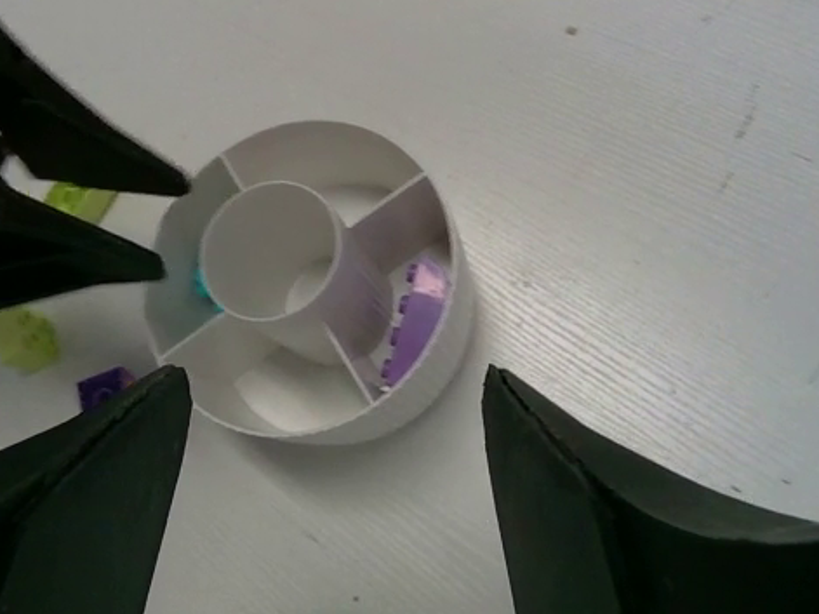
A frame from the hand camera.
- jaw tips to the purple lego at x=423, y=305 forward along the gripper's axis: 120 mm.
- sideways offset of the purple lego at x=423, y=305 from fingertips: 33 mm to the right.
